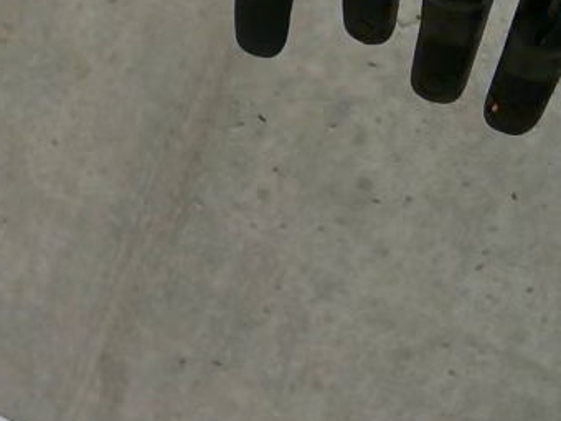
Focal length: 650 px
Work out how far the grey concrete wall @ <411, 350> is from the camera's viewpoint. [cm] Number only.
65.1

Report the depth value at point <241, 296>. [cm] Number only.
68.3

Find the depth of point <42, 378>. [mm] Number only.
712

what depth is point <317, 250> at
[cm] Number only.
67.4

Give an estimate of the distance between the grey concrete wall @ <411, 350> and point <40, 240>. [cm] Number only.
42.5

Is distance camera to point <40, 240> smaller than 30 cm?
No

